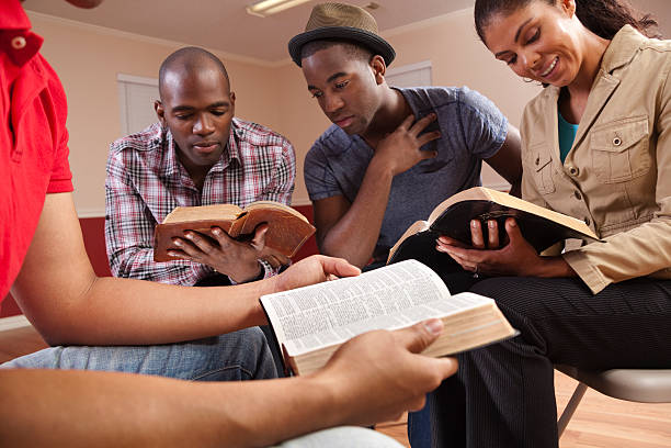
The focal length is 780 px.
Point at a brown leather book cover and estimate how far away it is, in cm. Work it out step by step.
Location: (236, 226)
Edge pixels: (155, 228), (311, 225)
Apparent size = √((311 − 155)² + (228 − 225)²) = 156 px
True size ≈ 27.5 cm
Distance = focal length × true size / apparent size = 780 × 27.5 / 156 = 137.5 cm
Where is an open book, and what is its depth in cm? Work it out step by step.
Location: (377, 309)
Edge pixels: (268, 317), (498, 309)
Apparent size = √((498 − 268)² + (317 − 309)²) = 230 px
True size ≈ 27.4 cm
Distance = focal length × true size / apparent size = 780 × 27.4 / 230 = 92.9 cm
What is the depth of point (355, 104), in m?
1.754
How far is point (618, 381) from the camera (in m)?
1.125
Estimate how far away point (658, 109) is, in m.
1.278
